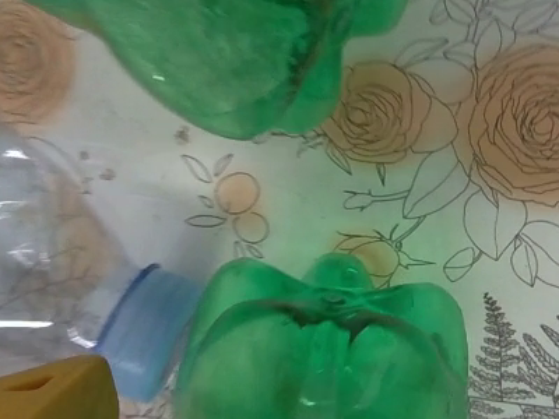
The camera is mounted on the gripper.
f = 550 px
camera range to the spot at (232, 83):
9.2 cm
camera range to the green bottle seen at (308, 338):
10.2 cm
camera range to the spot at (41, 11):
16.0 cm
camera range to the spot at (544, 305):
13.4 cm
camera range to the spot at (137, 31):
9.4 cm
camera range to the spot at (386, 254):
14.3 cm
